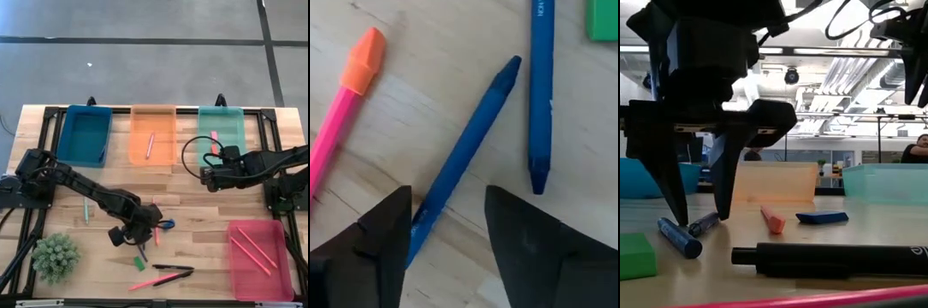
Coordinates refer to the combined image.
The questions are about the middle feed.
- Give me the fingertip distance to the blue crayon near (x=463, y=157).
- 2.3 centimetres
